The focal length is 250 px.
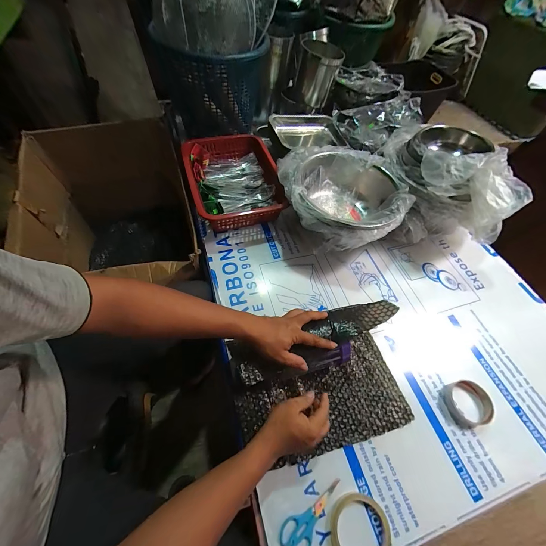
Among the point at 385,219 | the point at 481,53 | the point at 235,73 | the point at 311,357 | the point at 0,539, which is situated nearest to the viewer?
the point at 0,539

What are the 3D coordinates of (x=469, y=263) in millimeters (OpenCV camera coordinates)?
(553, -27, 702)

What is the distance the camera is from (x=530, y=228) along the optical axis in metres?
1.083

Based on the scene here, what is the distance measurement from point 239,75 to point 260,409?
85.8cm

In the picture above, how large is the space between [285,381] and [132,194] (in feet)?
3.186

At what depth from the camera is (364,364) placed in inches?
21.24

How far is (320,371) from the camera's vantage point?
1.703 ft

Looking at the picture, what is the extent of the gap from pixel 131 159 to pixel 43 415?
2.918ft

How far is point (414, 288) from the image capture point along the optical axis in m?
0.656

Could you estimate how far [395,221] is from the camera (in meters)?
0.587

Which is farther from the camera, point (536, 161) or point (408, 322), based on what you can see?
point (536, 161)

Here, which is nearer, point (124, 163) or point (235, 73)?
point (235, 73)

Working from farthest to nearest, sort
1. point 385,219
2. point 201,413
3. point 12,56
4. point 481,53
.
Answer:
point 481,53 > point 12,56 > point 201,413 > point 385,219

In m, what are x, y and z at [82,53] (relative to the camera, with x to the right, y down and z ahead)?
(-0.870, -1.005, 1.141)

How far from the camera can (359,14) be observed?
0.895 m

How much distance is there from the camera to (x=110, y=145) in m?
0.887

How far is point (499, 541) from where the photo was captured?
2.450 feet

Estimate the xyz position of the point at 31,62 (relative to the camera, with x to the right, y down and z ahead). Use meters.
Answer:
(-0.968, -0.847, 1.002)

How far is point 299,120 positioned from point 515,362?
896mm

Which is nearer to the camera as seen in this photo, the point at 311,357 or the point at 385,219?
the point at 311,357

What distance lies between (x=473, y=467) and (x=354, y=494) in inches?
9.02

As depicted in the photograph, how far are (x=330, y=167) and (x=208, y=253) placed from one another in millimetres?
421

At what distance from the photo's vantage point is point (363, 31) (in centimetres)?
90.0
